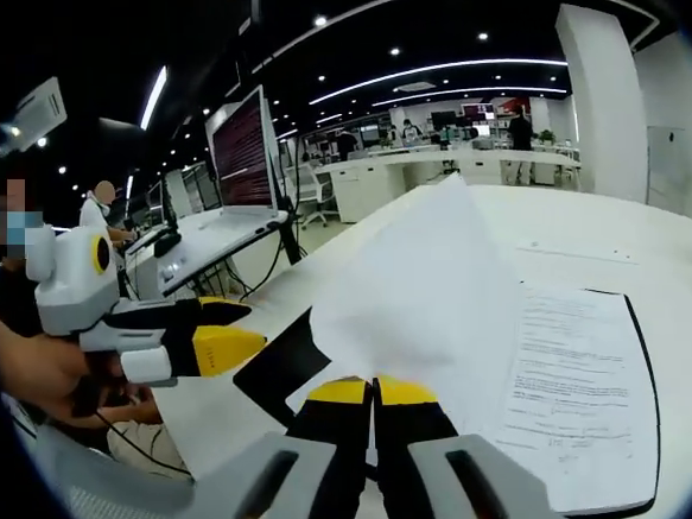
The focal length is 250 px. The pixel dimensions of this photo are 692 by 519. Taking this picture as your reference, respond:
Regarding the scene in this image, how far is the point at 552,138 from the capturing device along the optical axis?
3.381 m

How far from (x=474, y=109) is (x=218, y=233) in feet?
16.897

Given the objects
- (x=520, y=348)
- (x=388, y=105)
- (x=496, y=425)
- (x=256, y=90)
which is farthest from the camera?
(x=388, y=105)

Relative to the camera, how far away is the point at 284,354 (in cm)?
30.2

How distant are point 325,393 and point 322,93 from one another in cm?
621.7

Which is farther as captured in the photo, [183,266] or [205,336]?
[183,266]

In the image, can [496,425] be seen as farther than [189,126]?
No

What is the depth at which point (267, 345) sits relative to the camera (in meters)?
0.326

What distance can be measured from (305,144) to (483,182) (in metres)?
4.493

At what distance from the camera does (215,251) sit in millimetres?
372

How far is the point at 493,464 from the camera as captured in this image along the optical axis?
3.9 cm

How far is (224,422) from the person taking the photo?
0.699 ft

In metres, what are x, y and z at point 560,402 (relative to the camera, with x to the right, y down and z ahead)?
(0.183, 0.123, 0.128)

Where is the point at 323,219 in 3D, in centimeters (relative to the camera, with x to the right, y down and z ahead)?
(-30.2, -53.6, 329.6)

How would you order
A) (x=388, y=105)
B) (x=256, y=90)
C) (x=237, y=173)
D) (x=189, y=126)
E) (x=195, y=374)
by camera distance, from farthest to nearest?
(x=388, y=105), (x=189, y=126), (x=237, y=173), (x=256, y=90), (x=195, y=374)

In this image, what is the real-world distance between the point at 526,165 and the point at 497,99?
2.799 meters

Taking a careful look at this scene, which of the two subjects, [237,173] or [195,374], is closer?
[195,374]

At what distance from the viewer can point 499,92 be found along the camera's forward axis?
4.513 metres

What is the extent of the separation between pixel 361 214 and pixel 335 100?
13.591 feet

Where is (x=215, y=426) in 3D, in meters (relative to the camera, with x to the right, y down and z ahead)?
(-0.152, 0.184, 0.207)

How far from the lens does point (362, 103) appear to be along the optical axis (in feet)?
17.514

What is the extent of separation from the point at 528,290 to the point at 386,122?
617.4 centimetres

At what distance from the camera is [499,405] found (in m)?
0.157
